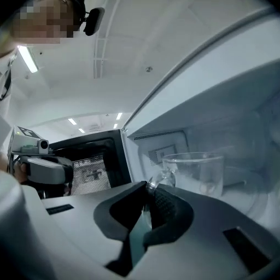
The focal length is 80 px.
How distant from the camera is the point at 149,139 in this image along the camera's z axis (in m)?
0.261

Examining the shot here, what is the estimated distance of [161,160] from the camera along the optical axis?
28.2 centimetres

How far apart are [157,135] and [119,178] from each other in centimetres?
18.3

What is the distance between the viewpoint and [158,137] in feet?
0.908

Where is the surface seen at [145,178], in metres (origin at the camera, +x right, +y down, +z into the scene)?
(0.016, 0.120, 0.248)

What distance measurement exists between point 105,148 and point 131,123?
10.7 centimetres

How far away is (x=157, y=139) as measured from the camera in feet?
0.899

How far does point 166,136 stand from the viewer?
29.1 centimetres

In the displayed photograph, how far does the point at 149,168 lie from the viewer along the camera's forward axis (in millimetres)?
260

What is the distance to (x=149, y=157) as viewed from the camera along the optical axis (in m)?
0.263

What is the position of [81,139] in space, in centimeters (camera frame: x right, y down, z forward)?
(-16.5, -0.2, 21.0)

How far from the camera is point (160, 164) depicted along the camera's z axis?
0.279m

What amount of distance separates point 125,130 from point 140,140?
0.185 feet

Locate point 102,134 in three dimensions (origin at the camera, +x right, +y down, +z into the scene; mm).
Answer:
(-102, -14, 221)

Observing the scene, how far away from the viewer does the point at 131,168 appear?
236 millimetres
